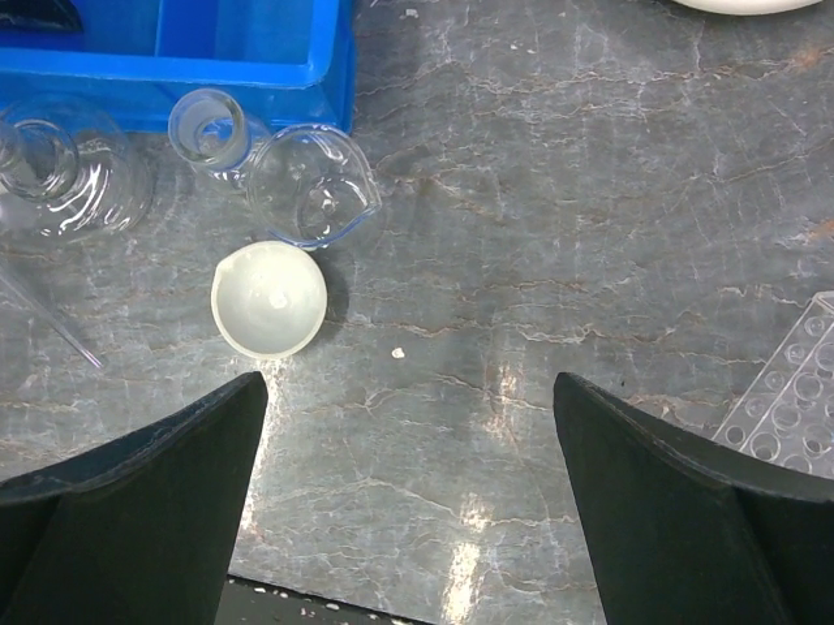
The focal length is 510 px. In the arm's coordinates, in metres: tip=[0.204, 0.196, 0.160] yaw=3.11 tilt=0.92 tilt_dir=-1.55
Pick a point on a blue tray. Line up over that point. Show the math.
Blue tray: at (197, 64)
Going straight down, the gripper lands at: (427, 362)
Gap right in the picture ≈ -0.095 m
Gap up in the picture ≈ 0.133 m
Picture right, in the arm's axes = (cos(yaw), sin(yaw)) = (cos(3.11), sin(3.11)) = (-1.000, 0.032)
Picture up, in the arm's axes = (-sin(yaw), cos(yaw)) = (-0.032, -1.000)
Move = gap right × picture right + gap up × picture up = -0.095 × (-1.000, 0.032) + 0.133 × (-0.032, -1.000) = (0.091, -0.136) m
Goal = tip + move = (0.204, 0.196) + (0.091, -0.136) = (0.295, 0.060) m
Distance to move = √(0.091² + (-0.136)²) = 0.164 m
Lined up before the move (within 0.02 m)? 0.164 ≥ 0.02, so no
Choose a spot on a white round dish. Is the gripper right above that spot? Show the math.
White round dish: at (269, 298)
Going straight down, the gripper lands at: (427, 362)
Gap right in the picture ≈ -0.088 m
Gap up in the picture ≈ 0.037 m
Picture right, in the arm's axes = (cos(yaw), sin(yaw)) = (cos(3.11), sin(3.11)) = (-1.000, 0.032)
Picture up, in the arm's axes = (-sin(yaw), cos(yaw)) = (-0.032, -1.000)
Move = gap right × picture right + gap up × picture up = -0.088 × (-1.000, 0.032) + 0.037 × (-0.032, -1.000) = (0.087, -0.040) m
Goal = tip + move = (0.204, 0.196) + (0.087, -0.040) = (0.291, 0.156) m
Distance to move = √(0.087² + (-0.040)²) = 0.096 m
Lined up (within 0.02 m)? 0.096 ≥ 0.02, so no
